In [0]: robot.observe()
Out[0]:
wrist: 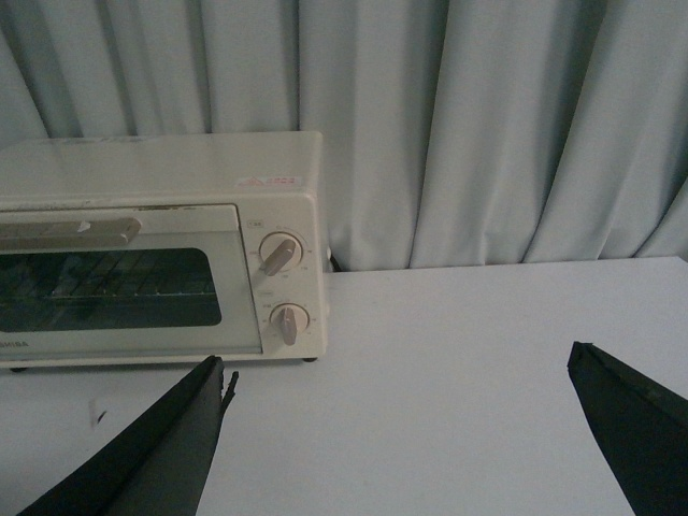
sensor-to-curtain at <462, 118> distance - 48.5 centimetres.
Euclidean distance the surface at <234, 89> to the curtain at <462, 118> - 26.0 centimetres.
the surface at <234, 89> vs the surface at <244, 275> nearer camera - The surface at <244, 275>.
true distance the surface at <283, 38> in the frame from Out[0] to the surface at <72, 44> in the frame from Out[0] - 22.0 centimetres.
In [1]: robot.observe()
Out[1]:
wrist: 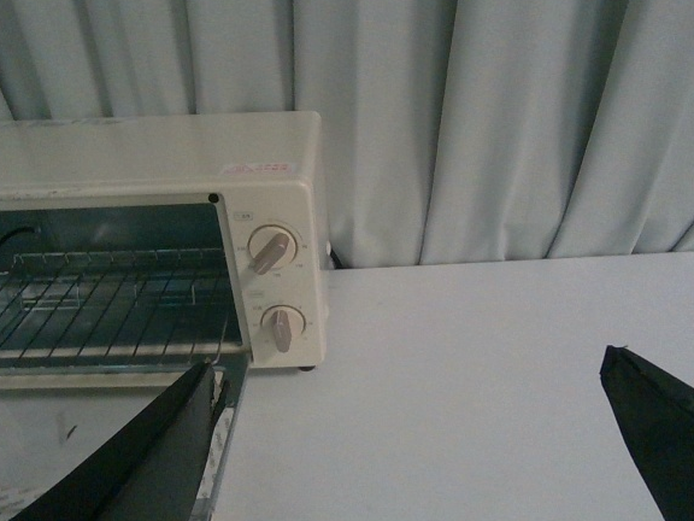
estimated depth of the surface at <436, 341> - 49.6 centimetres.
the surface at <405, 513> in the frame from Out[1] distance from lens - 34.3 centimetres.
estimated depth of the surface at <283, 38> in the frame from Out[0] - 45.6 centimetres.
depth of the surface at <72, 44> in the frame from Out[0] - 44.5 centimetres.
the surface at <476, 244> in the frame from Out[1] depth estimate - 60.7 centimetres.
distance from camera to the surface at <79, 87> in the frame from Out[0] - 47.0 centimetres.
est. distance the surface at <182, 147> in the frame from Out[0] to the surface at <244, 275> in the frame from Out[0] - 17.8 centimetres.
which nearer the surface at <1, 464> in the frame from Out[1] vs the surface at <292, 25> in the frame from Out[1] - The surface at <1, 464> in the frame from Out[1].
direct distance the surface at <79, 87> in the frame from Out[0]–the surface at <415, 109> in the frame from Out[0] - 37.9 centimetres.
